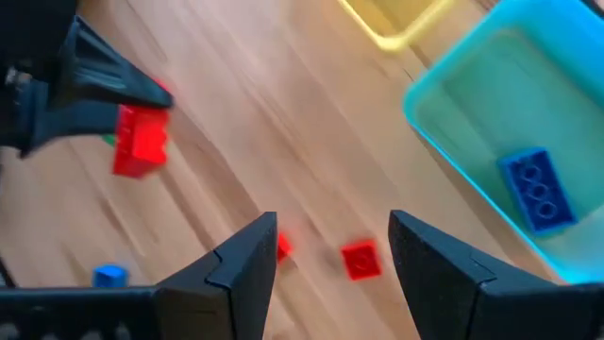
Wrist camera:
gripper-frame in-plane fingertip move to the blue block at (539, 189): Right: 18.0 centimeters; down: 4.7 centimeters.
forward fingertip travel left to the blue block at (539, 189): 13.4 centimeters.
